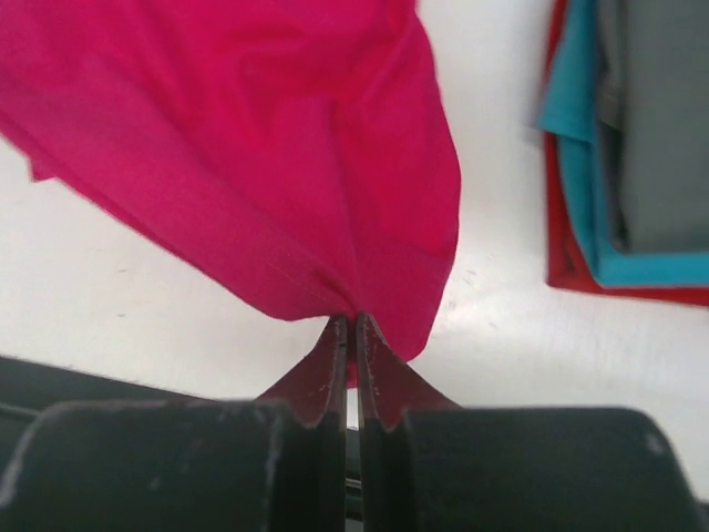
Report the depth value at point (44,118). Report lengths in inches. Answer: 9.5 inches
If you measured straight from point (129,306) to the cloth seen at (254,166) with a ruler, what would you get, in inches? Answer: 4.9 inches
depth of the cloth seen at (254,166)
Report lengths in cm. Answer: 24.8 centimetres
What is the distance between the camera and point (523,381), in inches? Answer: 10.7 inches
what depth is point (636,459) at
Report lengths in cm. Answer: 3.1 centimetres
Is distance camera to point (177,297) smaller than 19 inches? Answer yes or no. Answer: Yes
